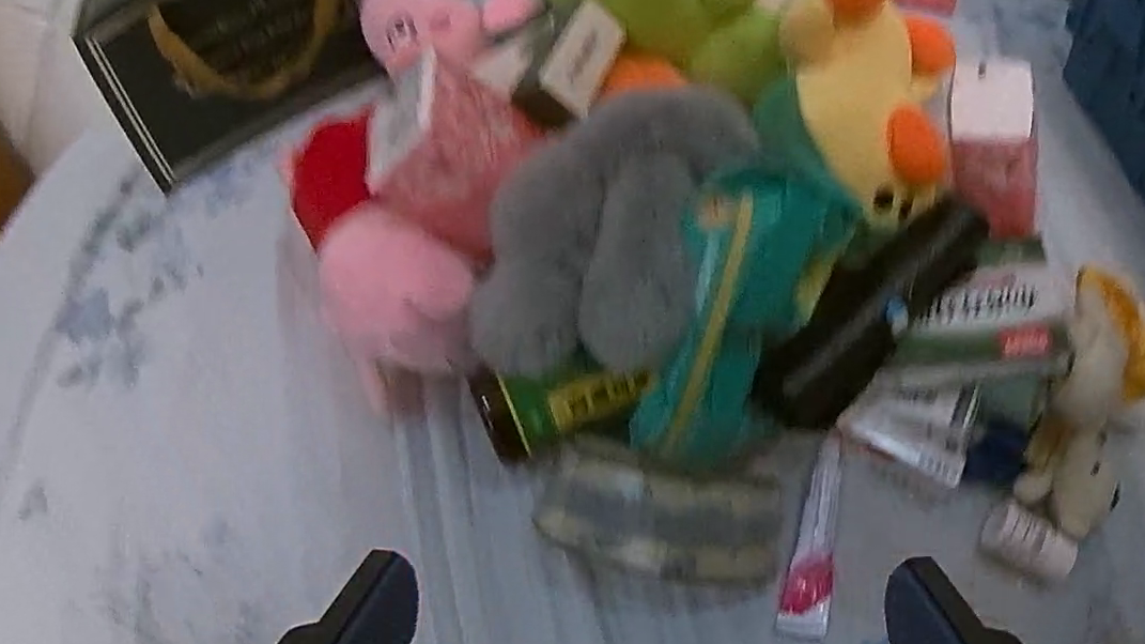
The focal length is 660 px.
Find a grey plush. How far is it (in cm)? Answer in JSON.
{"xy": [618, 226], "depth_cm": 25.0}
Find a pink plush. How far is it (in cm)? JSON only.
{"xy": [393, 301], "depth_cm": 27.0}
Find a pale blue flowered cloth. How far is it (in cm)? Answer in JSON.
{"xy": [169, 515], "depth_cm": 30.0}
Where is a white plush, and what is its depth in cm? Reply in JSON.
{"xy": [1094, 397], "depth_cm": 26.4}
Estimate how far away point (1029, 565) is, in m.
0.286
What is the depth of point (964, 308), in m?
0.291
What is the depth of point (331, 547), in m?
0.299
